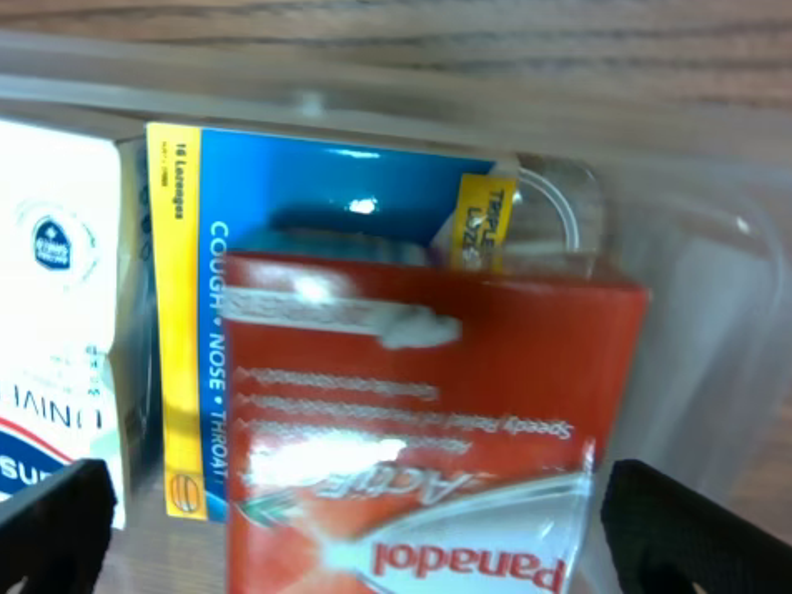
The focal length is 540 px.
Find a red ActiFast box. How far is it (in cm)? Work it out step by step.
Pixel: (428, 378)
Edges: (230, 422), (607, 433)
Span in the image = sqrt((607 - 230)^2 + (433 - 422)^2) = 377 px
Real span: about 7.4 cm
Distance from the camera = focal length * real span / span in the image = 540 * 7.4 / 377 = 10.6 cm
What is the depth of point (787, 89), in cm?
13.2
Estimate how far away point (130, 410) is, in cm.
13.9
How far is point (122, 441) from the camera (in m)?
0.14
